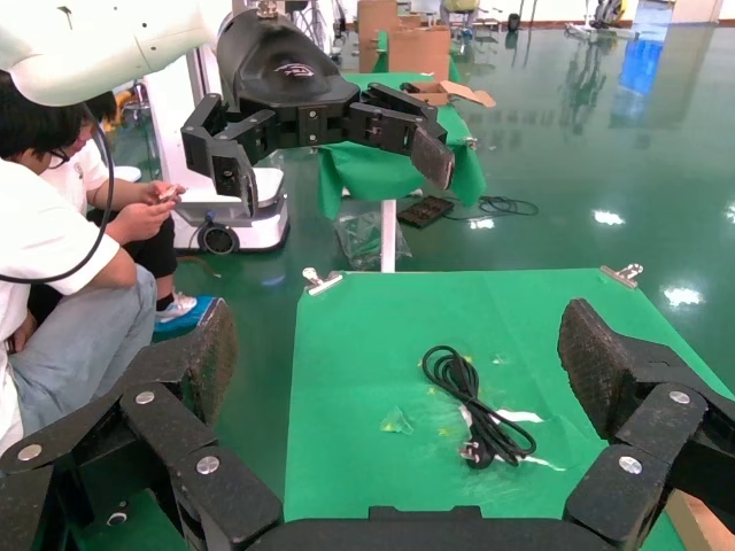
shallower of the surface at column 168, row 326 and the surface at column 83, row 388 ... surface at column 83, row 388
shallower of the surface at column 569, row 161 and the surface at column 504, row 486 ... surface at column 504, row 486
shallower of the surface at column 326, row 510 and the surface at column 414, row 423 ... surface at column 326, row 510
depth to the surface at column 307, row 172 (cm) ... 323
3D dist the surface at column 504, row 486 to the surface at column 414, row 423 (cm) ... 13
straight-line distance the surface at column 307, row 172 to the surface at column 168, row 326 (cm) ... 155
